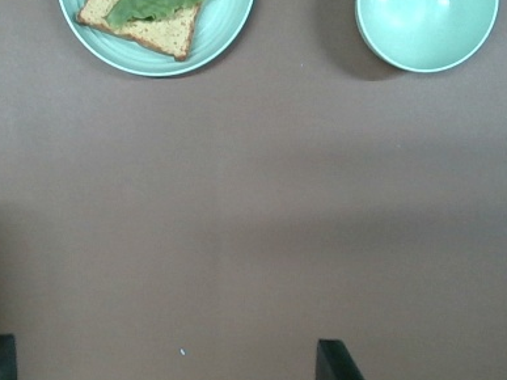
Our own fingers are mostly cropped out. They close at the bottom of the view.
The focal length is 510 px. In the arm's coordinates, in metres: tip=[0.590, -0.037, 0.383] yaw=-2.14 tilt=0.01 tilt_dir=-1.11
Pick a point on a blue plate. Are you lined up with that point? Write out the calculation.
Blue plate: at (225, 11)
Spot straight below the gripper: (187, 206)
Error right in the image ~ 0.043 m
Error up in the image ~ 0.201 m
Image right, in the arm's axes = (cos(yaw), sin(yaw)) = (cos(-2.14), sin(-2.14)) = (-0.539, -0.842)
Image up, in the arm's axes = (-sin(yaw), cos(yaw)) = (0.842, -0.539)
Move = error right * image right + error up * image up = 0.043 * (-0.539, -0.842) + 0.201 * (0.842, -0.539) = (0.146, -0.145) m
Target = tip + move = (0.590, -0.037) + (0.146, -0.145) = (0.736, -0.182) m
Length of the move = sqrt(0.146**2 + (-0.145)**2) = 0.206 m
Lined up (within 0.02 m)? 0.206 >= 0.02, so no
